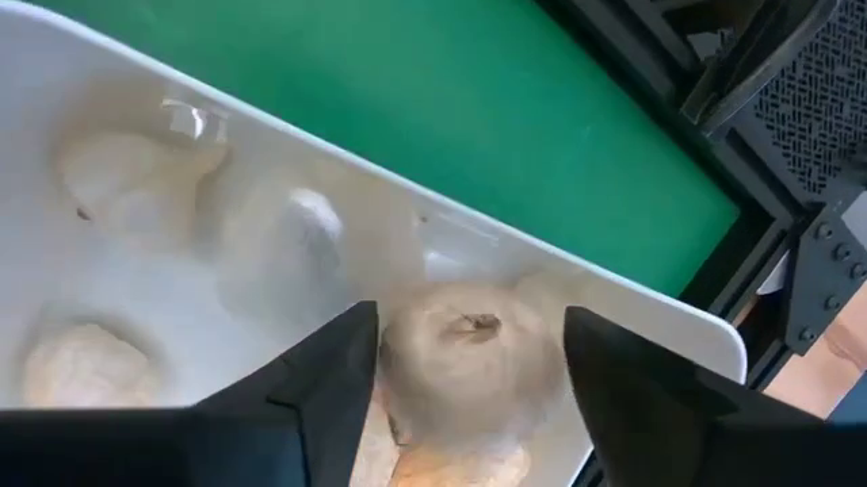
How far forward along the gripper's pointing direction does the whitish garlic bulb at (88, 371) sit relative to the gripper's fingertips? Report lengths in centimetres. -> Approx. 1.0 cm.
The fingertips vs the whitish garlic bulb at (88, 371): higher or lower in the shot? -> In the shot, the fingertips appear higher than the whitish garlic bulb at (88, 371).
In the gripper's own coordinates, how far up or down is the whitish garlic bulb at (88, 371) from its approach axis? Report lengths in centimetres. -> You need 2.4 cm down.
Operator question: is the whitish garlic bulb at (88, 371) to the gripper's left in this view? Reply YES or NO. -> YES
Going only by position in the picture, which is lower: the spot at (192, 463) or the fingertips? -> The spot at (192, 463) is lower in the picture.
